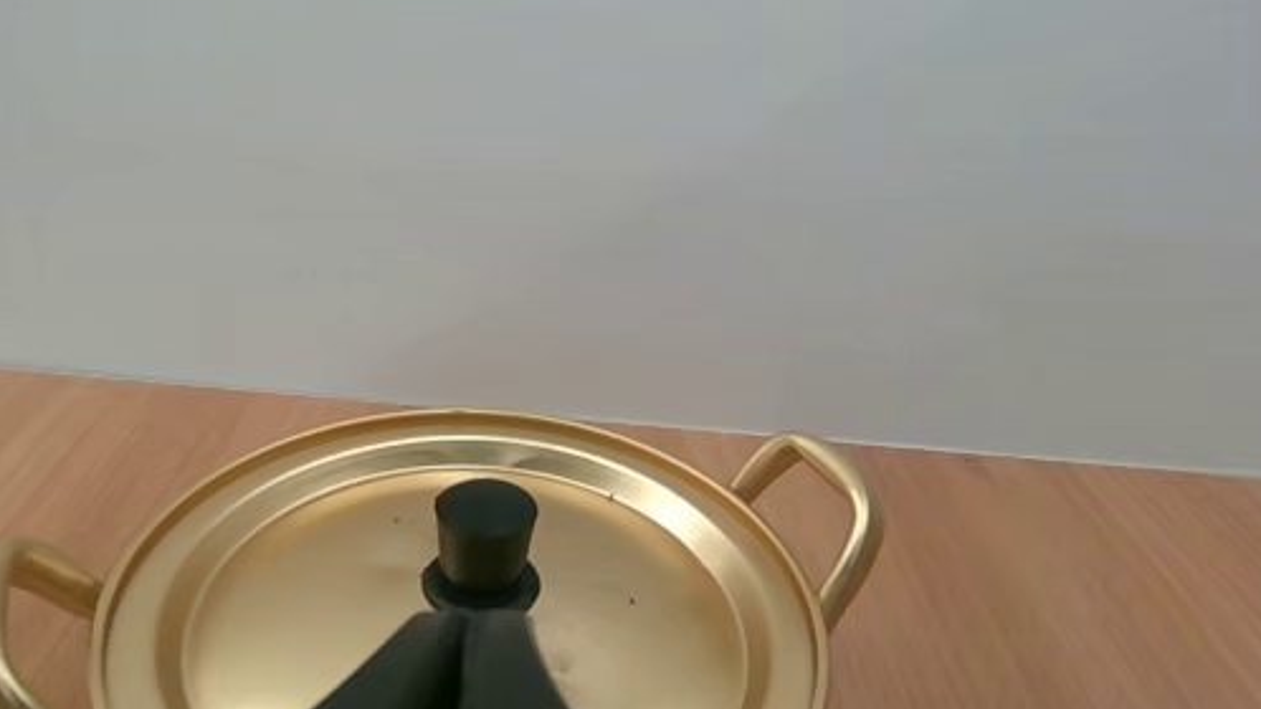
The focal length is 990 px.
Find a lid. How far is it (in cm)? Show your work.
Position in the image: (674, 614)
Opposite edges: (104, 596), (824, 641)
Apparent span = √((824 - 104)² + (641 - 596)²) = 721 px
Physical span ≈ 16.5 cm
Distance from the camera = focal length · physical span / apparent span = 990 · 16.5 / 721 = 22.7 cm
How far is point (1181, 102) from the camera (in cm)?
37.2
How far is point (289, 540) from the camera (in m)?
0.25
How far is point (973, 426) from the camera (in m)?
0.45
